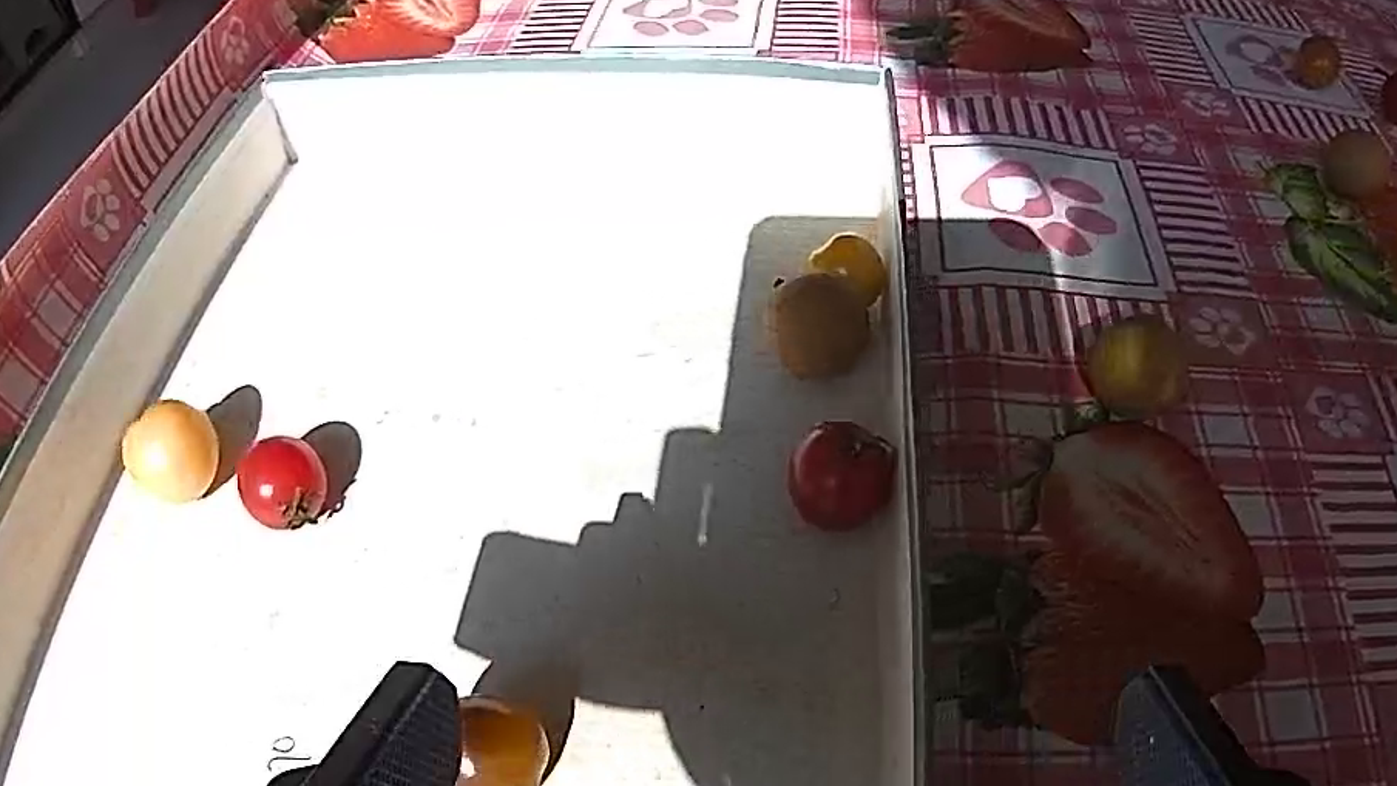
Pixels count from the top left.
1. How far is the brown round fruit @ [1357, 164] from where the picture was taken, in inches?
10.9 inches
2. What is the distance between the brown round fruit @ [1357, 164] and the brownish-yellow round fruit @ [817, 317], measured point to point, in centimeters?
20.6 centimeters
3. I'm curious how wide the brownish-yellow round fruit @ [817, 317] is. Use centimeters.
2.3 centimeters
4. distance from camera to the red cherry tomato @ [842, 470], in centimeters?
19.4 centimeters
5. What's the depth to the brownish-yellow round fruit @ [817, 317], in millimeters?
222 millimeters
